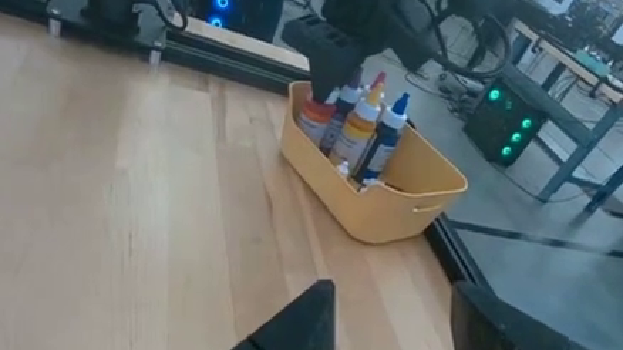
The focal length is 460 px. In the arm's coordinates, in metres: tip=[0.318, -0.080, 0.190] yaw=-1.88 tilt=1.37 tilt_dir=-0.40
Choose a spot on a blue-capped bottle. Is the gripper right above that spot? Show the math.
Blue-capped bottle: pixel (389, 131)
Where the gripper would land: below the picture
Offset right in the picture ≈ 0.076 m
Offset up in the picture ≈ 0.424 m
Picture right, in the arm's axes = (cos(yaw), sin(yaw)) = (cos(-1.88), sin(-1.88)) = (-0.304, -0.953)
Picture up, in the arm's axes = (-sin(yaw), cos(yaw)) = (0.953, -0.304)
Move = offset right × picture right + offset up × picture up = 0.076 × (-0.304, -0.953) + 0.424 × (0.953, -0.304) = (0.381, -0.201) m
Goal = tip + move = (0.318, -0.080) + (0.381, -0.201) = (0.699, -0.281) m
Length of the move = √(0.381² + (-0.201)²) = 0.431 m
Lined up (within 0.02 m)? 0.431 ≥ 0.02, so no
